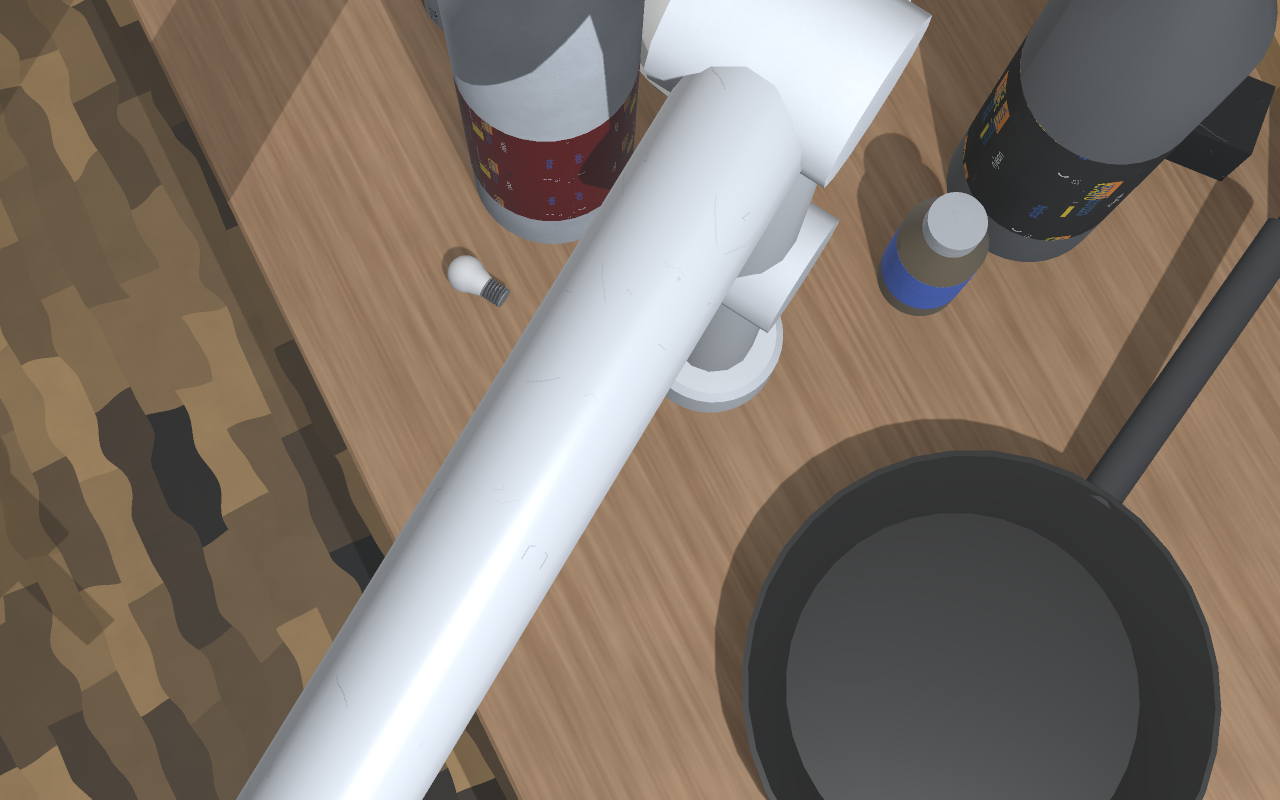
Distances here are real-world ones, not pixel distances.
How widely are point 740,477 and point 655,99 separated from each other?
0.22 m

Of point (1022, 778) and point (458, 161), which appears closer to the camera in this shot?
point (1022, 778)

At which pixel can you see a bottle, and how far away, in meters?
(934,253), 0.795 meters

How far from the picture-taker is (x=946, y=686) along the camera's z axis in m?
0.83

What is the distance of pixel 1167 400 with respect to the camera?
81.0cm

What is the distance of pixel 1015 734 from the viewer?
0.82 metres

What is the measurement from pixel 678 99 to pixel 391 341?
446 mm

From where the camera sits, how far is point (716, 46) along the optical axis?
43.5 centimetres

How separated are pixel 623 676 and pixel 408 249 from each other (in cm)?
26.0

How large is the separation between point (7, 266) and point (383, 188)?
88.6 cm

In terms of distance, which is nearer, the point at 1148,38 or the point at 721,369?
the point at 1148,38

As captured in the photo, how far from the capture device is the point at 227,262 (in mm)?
1618

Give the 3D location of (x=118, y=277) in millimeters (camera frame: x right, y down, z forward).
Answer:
(-530, -125, 1611)

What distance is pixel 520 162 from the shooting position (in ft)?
2.47

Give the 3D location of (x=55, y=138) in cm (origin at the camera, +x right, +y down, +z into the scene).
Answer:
(-60.5, -27.1, 163.9)

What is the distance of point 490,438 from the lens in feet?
1.40

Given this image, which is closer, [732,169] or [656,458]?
[732,169]

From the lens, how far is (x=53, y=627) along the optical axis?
1.54 m
